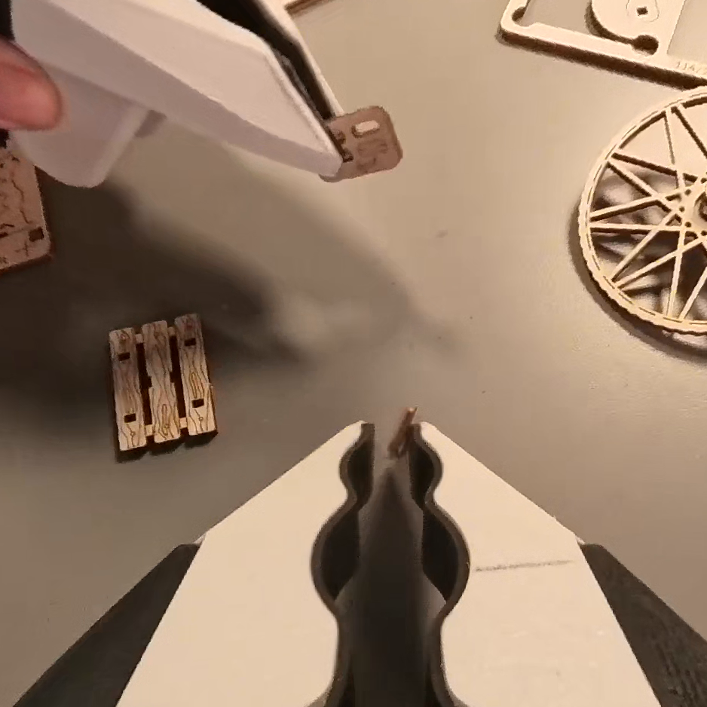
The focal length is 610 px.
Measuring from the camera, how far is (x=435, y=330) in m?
0.168

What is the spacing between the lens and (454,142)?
19.6cm

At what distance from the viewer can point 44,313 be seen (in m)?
0.184

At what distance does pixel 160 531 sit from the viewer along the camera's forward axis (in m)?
0.150

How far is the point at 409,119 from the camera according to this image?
0.202m

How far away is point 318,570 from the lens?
87mm

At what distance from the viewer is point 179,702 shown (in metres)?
0.066

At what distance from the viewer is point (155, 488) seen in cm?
15.5

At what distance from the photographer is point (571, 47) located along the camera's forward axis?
20.3cm

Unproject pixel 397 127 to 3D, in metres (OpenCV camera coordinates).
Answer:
(0.014, -0.064, 0.201)
